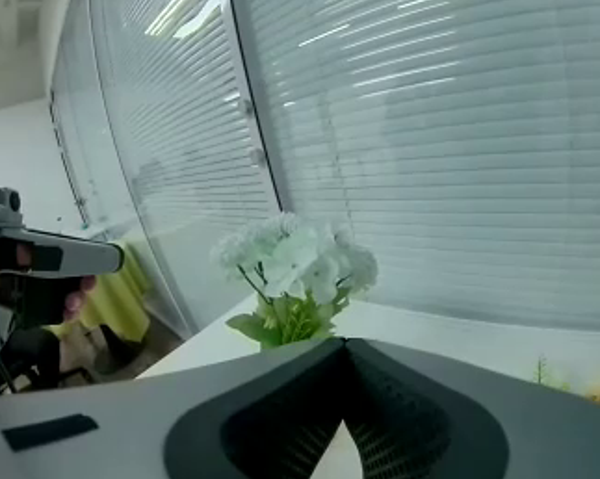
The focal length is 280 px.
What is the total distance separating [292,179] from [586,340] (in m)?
0.629

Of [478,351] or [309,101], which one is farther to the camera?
[309,101]

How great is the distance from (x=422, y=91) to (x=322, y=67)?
0.184 m

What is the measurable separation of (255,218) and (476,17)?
2.063 ft

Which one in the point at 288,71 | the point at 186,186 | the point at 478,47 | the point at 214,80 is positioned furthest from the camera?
the point at 186,186

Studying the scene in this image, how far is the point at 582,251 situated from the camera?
0.280 meters

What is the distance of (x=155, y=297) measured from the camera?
195.4 cm

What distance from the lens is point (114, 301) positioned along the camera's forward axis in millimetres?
1573

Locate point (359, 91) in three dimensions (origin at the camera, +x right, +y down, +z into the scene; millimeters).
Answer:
(90, -237, 406)

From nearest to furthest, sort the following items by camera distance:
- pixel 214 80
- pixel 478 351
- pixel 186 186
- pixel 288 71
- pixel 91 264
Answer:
pixel 91 264
pixel 478 351
pixel 288 71
pixel 214 80
pixel 186 186

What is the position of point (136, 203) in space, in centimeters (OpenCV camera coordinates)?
(-84.1, -16.8, 137.5)

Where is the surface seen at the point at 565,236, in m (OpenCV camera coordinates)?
(0.368, 0.006, 0.290)

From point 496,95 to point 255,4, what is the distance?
481mm

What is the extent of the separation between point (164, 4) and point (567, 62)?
3.119 ft

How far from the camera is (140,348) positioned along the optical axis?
191.1 cm

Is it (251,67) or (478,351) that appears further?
(251,67)

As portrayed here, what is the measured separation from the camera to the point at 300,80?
468mm

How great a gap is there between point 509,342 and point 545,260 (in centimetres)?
15.7

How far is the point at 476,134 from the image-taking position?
31.9cm

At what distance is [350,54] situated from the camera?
1.268 ft

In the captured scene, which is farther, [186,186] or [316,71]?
[186,186]

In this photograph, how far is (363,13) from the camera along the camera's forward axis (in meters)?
0.341

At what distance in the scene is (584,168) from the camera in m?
0.240
